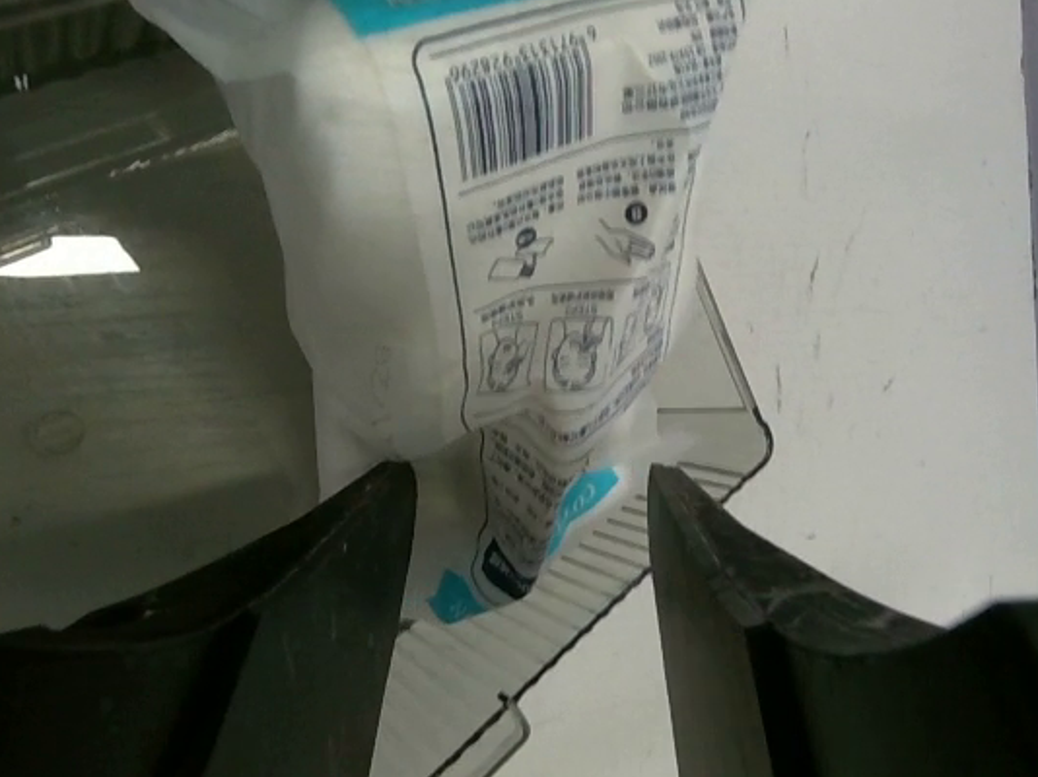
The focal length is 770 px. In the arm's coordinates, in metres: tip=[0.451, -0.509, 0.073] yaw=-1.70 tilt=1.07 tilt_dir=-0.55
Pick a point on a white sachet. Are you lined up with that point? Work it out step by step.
White sachet: pixel (531, 210)
Spot straight below the gripper: (527, 477)
Gap right in the image ≈ -0.027 m
Gap up in the image ≈ 0.040 m
Image right, in the arm's axes = (cos(yaw), sin(yaw)) = (cos(-1.70), sin(-1.70)) = (-0.129, -0.992)
Image up, in the arm's axes = (-sin(yaw), cos(yaw)) = (0.992, -0.129)
Move = gap right · image right + gap up · image up = -0.027 · (-0.129, -0.992) + 0.040 · (0.992, -0.129) = (0.043, 0.022) m
Target = tip + move = (0.451, -0.509) + (0.043, 0.022) = (0.494, -0.487) m
Length of the move = √(0.043² + 0.022²) = 0.048 m
Lined up (within 0.02 m)? 0.048 ≥ 0.02, so no
